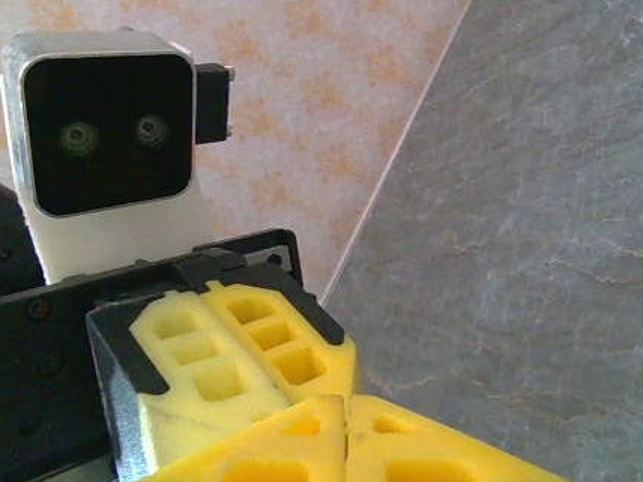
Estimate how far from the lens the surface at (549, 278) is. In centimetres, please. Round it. Approx. 42 cm.
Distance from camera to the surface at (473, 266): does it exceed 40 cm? Yep.
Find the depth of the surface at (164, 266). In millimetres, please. Approx. 166 mm.
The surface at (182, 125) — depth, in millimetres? Approx. 165 mm.
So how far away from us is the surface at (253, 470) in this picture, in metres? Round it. Approx. 0.07 m.
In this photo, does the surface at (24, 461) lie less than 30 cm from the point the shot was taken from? Yep.
